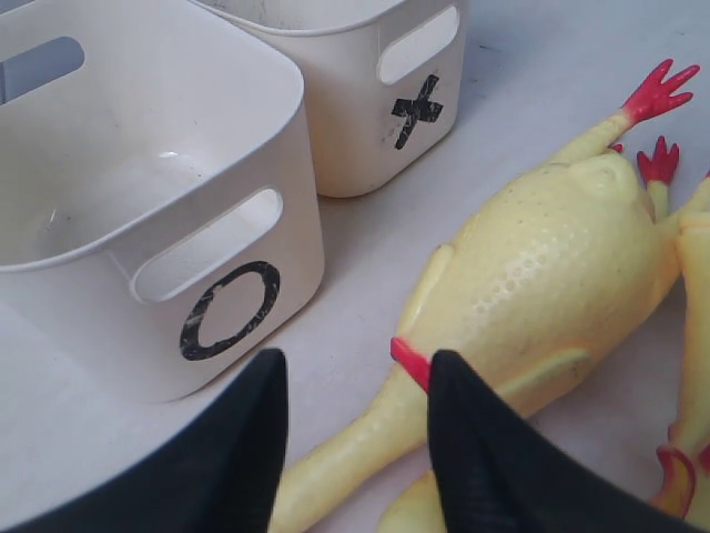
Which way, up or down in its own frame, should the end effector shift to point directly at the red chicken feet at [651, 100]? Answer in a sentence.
For pointing at the red chicken feet at [651, 100], the required vertical shift in the gripper frame is up.
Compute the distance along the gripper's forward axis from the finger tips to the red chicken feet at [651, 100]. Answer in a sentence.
In the pointing direction, the distance still to close between the jaws and the red chicken feet at [651, 100] is 0.206 metres.
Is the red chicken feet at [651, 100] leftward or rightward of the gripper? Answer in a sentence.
Measured against the claw, the red chicken feet at [651, 100] lies right.
